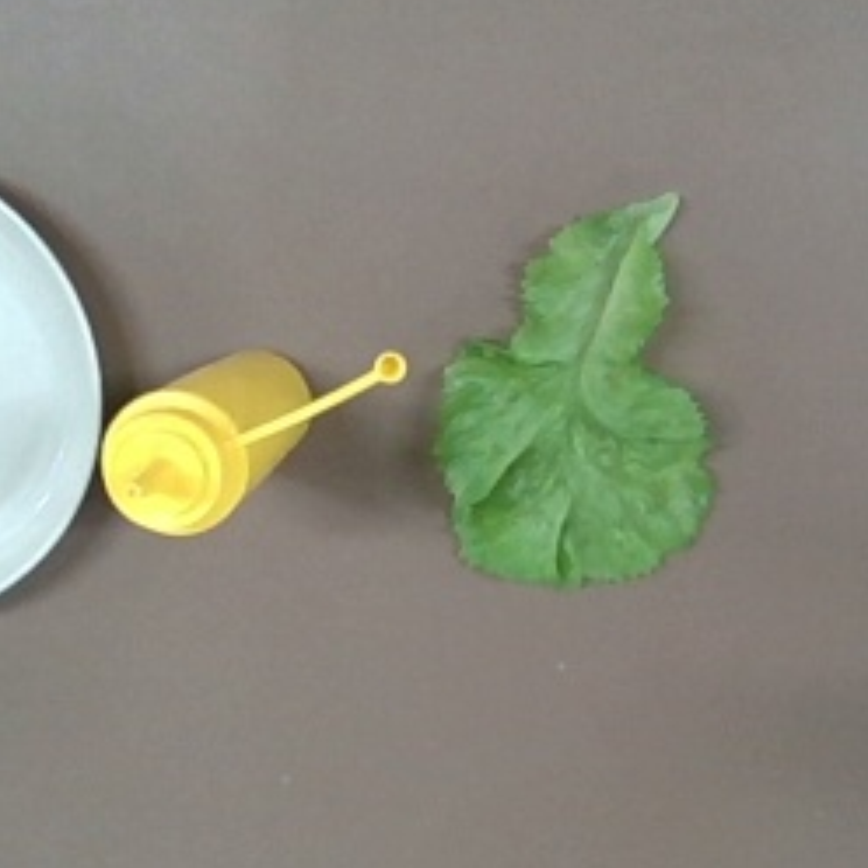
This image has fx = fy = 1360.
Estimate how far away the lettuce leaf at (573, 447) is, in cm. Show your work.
Physical span ≈ 14.1 cm
Edges: (546, 250), (593, 582)
Span in pixels = √((593 − 546)² + (582 − 250)²) = 335 px
Distance = focal length × physical span / span in pixels = 1360 × 14.1 / 335 = 57.2 cm
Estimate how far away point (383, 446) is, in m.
0.58
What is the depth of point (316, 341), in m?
0.57
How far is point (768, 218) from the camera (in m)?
0.56
